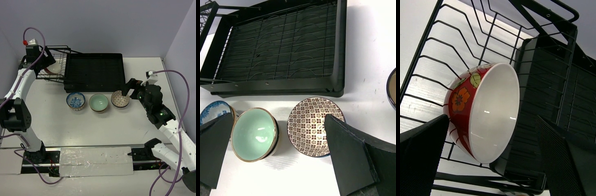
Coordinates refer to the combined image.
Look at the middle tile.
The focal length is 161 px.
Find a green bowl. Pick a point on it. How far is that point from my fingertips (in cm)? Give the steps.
Where the fingertips would meet: pixel (277, 117), depth ≈ 14.9 cm
Green bowl: pixel (253, 134), depth ≈ 39.9 cm
Forward = object depth − fingertip depth = 39.9 − 14.9 = 25.0 cm
Right of the fingertips ≈ -6.8 cm
Down from the fingertips ≈ 7.5 cm
Straight-line distance = √(forward² + right² + down²) = √(25.0² + (-6.8)² + 7.5²) = 27.0 cm
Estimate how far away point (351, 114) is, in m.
0.36
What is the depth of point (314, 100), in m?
0.34
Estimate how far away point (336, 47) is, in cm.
33.7
